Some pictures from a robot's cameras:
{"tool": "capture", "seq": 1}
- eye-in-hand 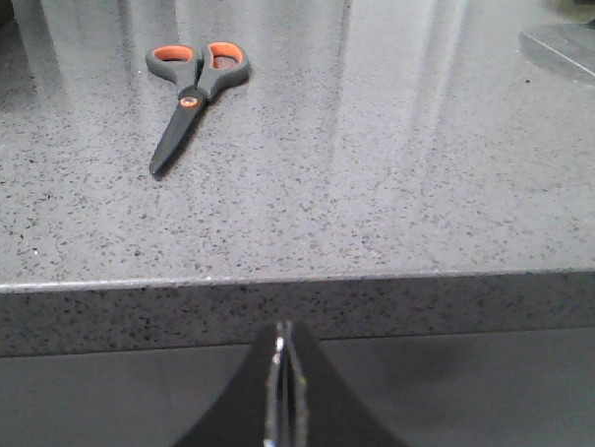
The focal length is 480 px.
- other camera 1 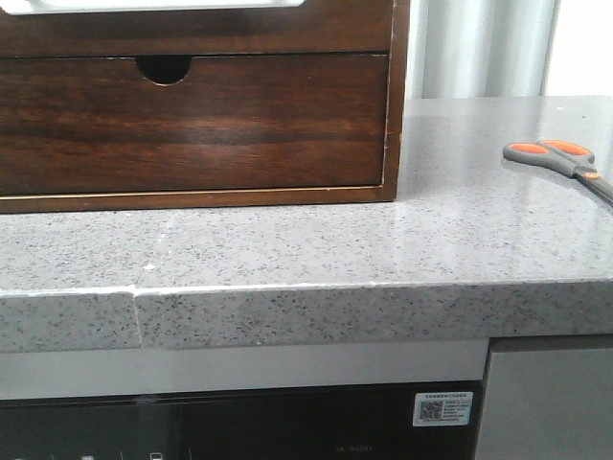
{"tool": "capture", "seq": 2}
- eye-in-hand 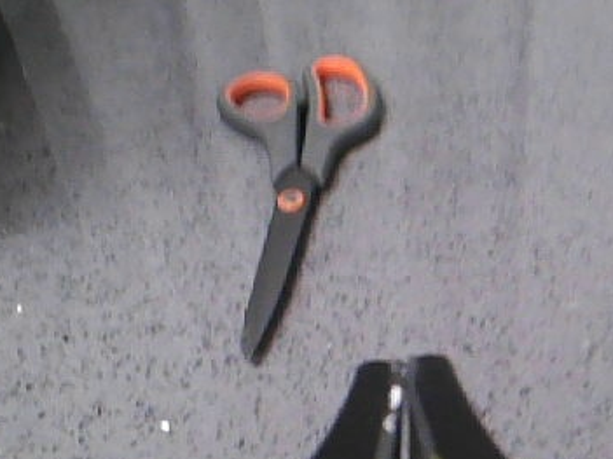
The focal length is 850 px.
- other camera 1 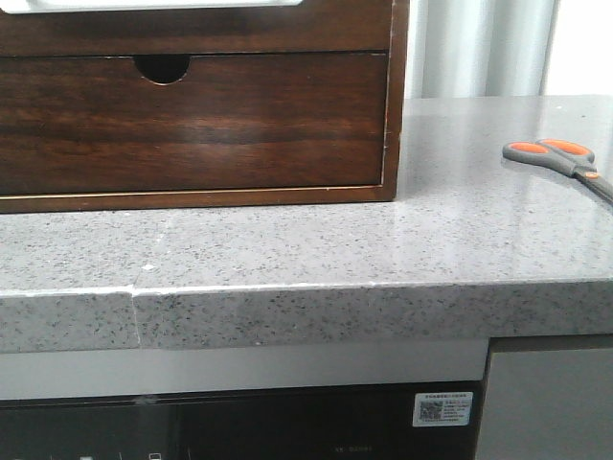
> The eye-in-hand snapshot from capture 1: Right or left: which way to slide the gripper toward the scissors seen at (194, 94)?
Left.
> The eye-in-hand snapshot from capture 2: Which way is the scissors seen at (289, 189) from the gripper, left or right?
Left.
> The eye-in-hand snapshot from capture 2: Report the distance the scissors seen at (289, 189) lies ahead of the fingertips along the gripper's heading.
23.7 cm.
